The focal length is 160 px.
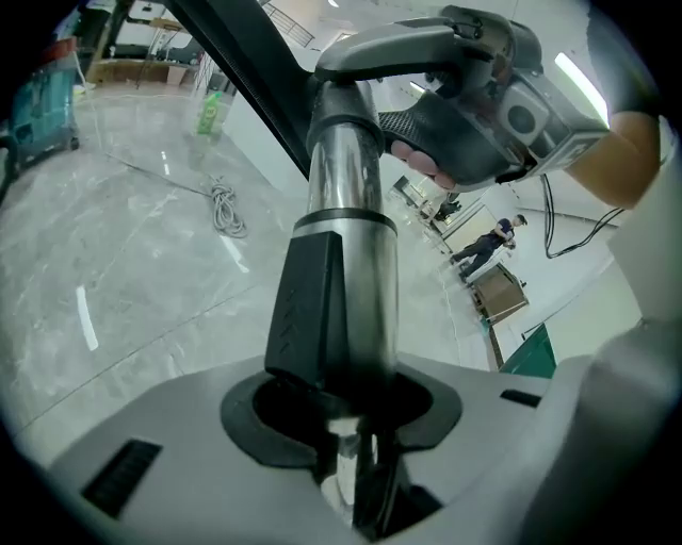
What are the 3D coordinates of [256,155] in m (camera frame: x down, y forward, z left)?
(-0.545, 0.620, 0.395)

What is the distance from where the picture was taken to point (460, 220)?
4237mm

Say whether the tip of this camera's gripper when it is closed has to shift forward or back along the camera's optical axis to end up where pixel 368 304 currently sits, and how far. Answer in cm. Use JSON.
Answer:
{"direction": "back", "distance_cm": 4.3}

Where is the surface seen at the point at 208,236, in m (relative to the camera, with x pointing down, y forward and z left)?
(-0.086, 0.338, 0.332)

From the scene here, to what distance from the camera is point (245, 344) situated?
27.2cm

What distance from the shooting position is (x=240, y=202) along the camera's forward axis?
46.6cm

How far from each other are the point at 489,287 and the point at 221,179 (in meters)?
3.449

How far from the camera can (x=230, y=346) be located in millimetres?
253

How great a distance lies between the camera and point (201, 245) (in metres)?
0.317

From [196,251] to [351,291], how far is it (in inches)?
16.25

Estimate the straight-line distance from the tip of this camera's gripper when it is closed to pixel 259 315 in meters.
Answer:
0.282

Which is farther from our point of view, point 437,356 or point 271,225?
point 437,356

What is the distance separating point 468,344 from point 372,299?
4.961 ft

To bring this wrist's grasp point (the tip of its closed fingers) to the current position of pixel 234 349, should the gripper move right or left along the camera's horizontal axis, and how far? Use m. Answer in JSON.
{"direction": "left", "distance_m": 0.205}

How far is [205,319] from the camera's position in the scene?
248mm

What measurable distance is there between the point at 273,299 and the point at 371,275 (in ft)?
1.135

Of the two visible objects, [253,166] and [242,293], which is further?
[253,166]

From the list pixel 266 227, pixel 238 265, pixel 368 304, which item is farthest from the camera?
pixel 266 227

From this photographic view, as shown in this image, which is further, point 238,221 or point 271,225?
point 271,225

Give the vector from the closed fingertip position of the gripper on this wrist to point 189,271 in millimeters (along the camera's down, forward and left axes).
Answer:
(-51, 159, 327)

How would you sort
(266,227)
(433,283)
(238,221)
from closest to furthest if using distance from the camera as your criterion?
(238,221) < (266,227) < (433,283)

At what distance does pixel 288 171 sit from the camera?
581 mm

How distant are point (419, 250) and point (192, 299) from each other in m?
1.746

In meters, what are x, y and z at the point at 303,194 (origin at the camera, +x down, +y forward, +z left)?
(-0.354, 0.697, 0.170)

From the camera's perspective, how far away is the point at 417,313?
74.7 cm

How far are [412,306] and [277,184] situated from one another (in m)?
0.851

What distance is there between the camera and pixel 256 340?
0.289 metres
